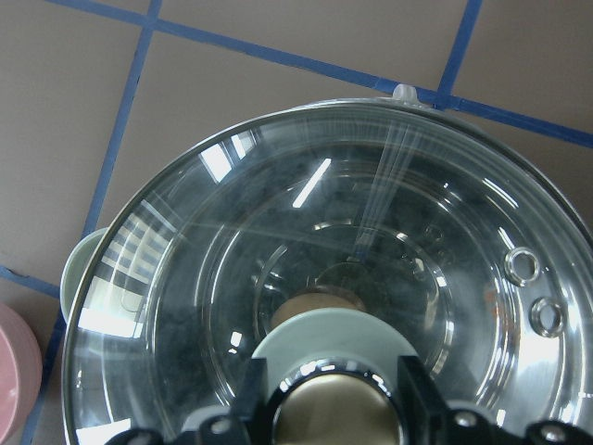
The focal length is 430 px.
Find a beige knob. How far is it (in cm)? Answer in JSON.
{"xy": [334, 408], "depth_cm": 13.0}
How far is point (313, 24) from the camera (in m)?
0.330
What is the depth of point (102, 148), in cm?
35.3
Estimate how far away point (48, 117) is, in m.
0.360
